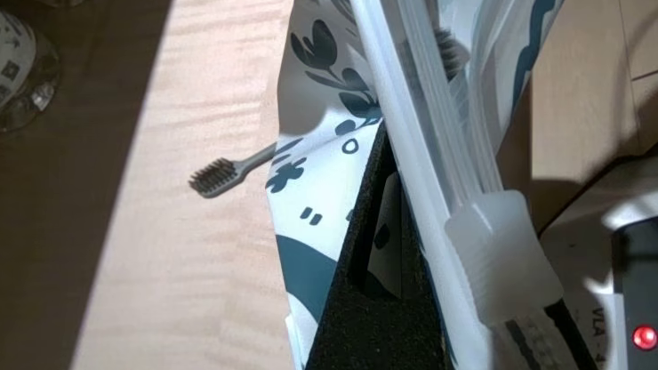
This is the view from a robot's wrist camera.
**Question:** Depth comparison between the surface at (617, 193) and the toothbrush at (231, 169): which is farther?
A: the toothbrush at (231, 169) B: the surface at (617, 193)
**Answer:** B

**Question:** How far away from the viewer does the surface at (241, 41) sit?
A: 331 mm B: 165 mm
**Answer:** A

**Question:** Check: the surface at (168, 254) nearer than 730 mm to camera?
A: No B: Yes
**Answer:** B

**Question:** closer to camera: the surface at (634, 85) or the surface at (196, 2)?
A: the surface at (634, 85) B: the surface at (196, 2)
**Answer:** B

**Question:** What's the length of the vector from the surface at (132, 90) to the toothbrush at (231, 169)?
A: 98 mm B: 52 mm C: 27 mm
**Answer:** A

